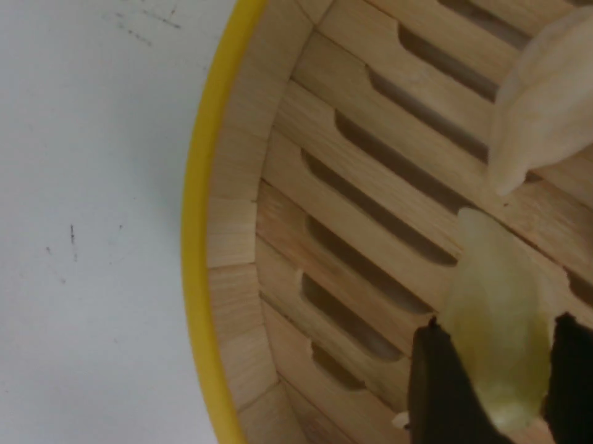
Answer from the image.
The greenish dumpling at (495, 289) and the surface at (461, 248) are 0.021 m apart.
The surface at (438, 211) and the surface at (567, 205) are 0.031 m apart.
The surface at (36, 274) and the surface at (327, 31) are 0.165 m apart.
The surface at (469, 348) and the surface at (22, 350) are 0.197 m apart.
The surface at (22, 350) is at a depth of 0.242 m.
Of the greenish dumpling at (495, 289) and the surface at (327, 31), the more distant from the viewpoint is the surface at (327, 31).
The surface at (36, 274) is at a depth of 0.241 m.
